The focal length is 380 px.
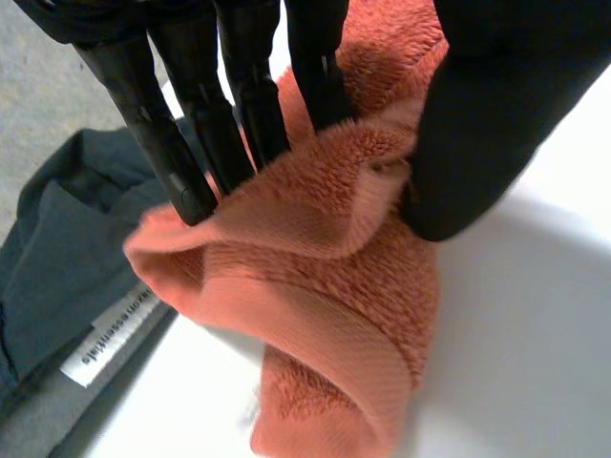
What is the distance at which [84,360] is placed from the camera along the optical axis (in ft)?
0.63

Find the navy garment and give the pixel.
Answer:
(57, 248)

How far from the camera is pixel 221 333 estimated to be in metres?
0.18

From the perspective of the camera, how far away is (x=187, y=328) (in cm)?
19.5

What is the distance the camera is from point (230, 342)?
177 mm

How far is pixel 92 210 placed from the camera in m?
0.23

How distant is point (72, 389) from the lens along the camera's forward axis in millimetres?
188

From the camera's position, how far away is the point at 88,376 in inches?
7.48

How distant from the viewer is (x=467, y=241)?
0.14 m
